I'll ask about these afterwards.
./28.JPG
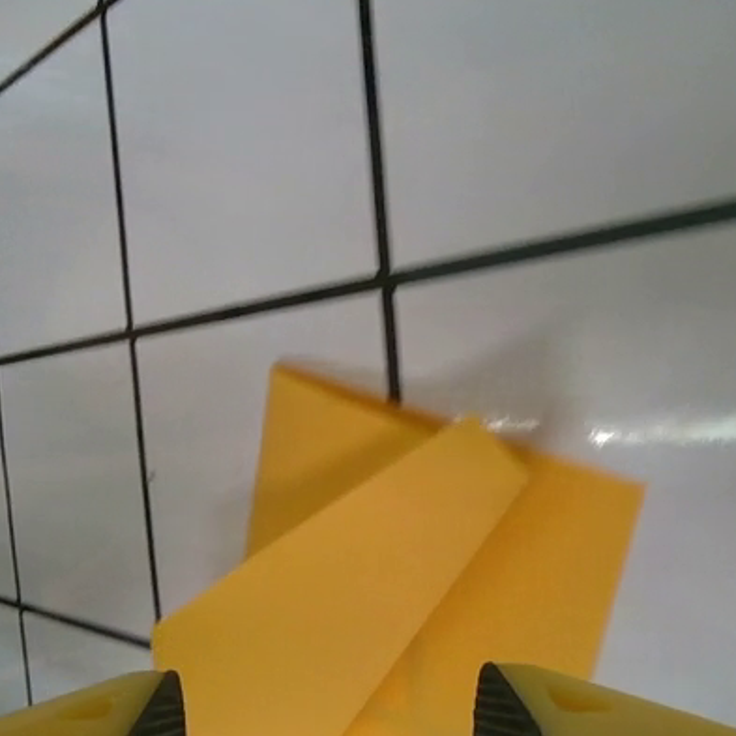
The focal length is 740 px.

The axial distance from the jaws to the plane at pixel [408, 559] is 0.060 m.
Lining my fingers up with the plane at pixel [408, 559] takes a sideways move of 0.018 m right.
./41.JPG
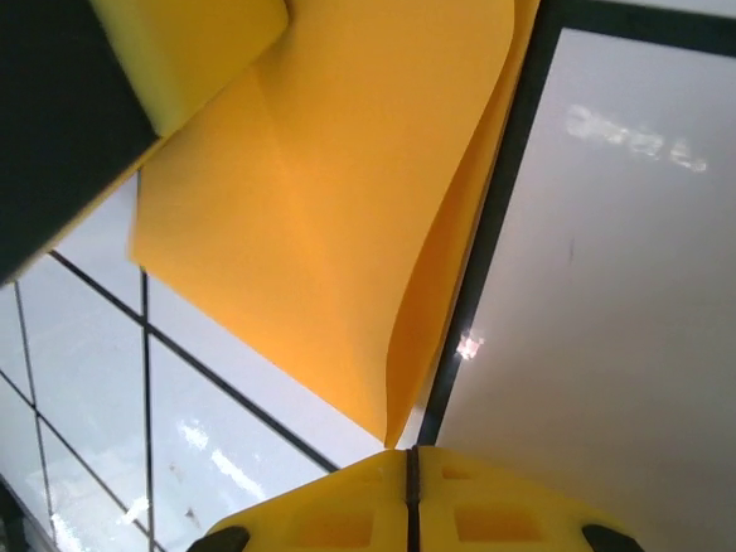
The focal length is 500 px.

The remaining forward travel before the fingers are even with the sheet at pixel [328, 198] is 0.024 m.
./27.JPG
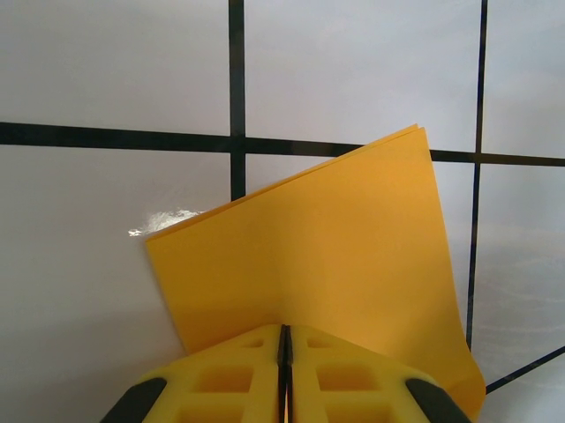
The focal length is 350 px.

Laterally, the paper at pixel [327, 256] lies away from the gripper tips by 0.012 m right.
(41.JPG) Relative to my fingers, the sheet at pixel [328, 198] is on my left.
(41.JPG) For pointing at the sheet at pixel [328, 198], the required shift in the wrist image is up.
